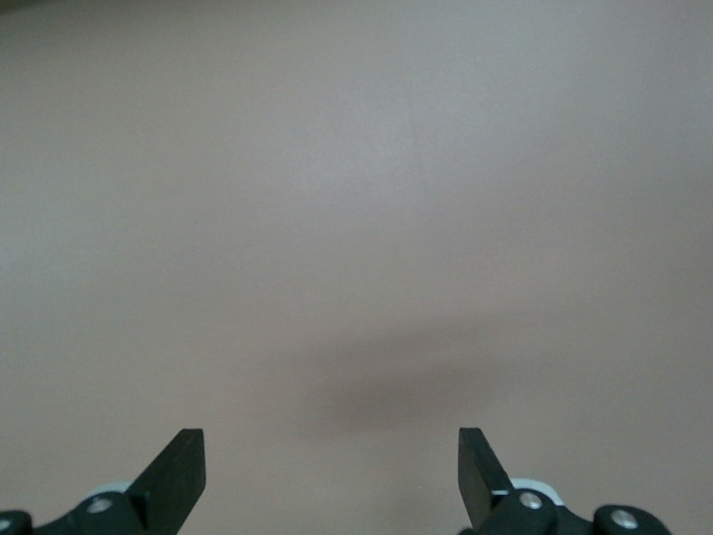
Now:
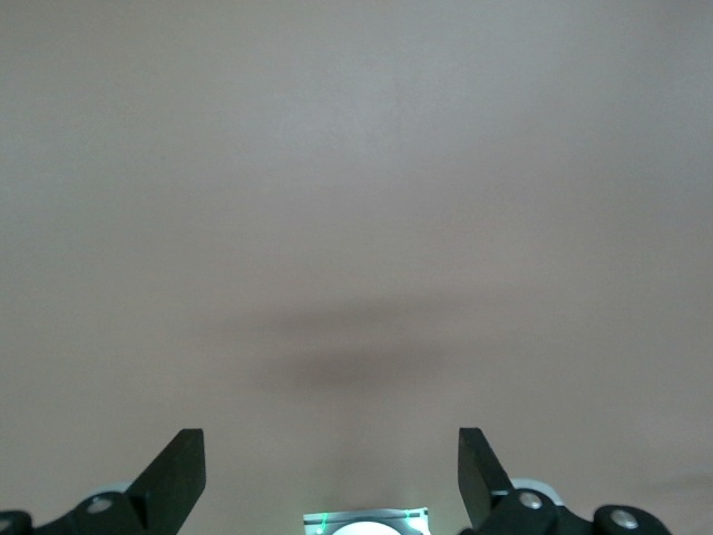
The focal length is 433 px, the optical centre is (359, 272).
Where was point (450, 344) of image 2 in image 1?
[501, 378]
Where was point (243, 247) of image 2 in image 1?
[279, 299]
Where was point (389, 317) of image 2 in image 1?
[433, 354]
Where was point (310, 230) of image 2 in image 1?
[343, 275]
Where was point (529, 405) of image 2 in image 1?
[596, 435]
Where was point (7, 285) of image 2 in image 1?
[63, 358]
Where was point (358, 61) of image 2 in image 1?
[373, 105]
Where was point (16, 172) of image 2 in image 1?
[66, 250]
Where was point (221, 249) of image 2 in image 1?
[258, 302]
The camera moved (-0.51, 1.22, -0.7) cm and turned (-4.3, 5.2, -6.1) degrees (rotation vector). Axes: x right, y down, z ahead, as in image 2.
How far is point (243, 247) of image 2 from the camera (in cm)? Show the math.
Same point in image 1: (279, 299)
Lens distortion: small
Without the rotation = (279, 299) rotated by (4.3, -5.2, 6.1) degrees = (237, 256)
Shift in y = 256 - 247 = 9 px, too small to triangulate
Estimated depth ≈ 59.5 cm
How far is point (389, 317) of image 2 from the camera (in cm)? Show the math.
Same point in image 1: (433, 354)
Lens distortion: small
Without the rotation = (433, 354) rotated by (4.3, -5.2, 6.1) degrees = (385, 325)
Shift in y = 325 - 317 = 8 px, too small to triangulate
Estimated depth ≈ 61.2 cm
